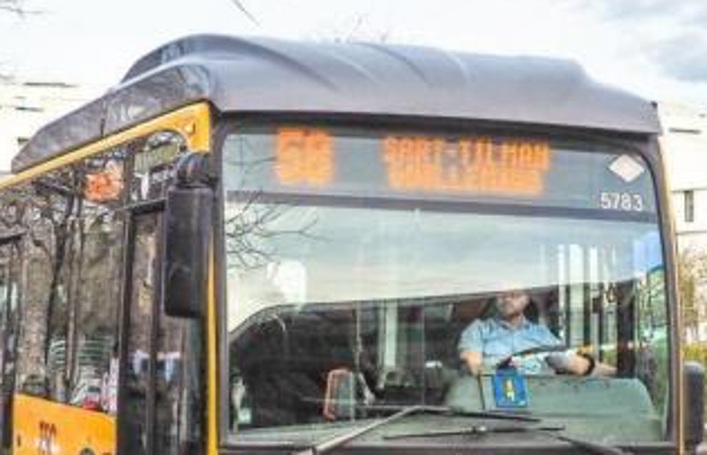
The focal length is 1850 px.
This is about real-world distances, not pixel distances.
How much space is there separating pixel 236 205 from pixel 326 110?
2.01 feet

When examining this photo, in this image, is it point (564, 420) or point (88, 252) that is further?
point (88, 252)

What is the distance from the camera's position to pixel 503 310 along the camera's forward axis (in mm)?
8514

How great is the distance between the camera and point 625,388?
28.7 feet

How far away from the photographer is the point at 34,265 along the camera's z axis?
1229 centimetres

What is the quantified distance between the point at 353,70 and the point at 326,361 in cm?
144

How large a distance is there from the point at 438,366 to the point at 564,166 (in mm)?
1218

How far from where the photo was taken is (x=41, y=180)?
40.4 ft

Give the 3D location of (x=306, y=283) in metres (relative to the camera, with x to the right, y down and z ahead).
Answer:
(-0.21, 0.25, 8.30)

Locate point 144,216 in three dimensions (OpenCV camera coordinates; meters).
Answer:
(-1.06, -0.06, 9.40)

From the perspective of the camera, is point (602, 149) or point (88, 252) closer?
point (602, 149)

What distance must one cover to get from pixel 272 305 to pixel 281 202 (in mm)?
477

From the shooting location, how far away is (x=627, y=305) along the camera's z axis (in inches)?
345

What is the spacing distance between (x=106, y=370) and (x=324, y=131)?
6.89 ft

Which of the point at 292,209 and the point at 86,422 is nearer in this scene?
the point at 292,209

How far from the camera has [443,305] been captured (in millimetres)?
8405

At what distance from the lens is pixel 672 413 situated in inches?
346

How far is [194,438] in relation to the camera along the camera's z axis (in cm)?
824

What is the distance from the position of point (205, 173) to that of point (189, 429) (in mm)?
1149

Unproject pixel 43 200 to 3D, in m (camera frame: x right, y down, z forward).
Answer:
(-2.04, -0.18, 12.15)

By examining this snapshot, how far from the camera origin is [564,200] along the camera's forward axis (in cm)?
881
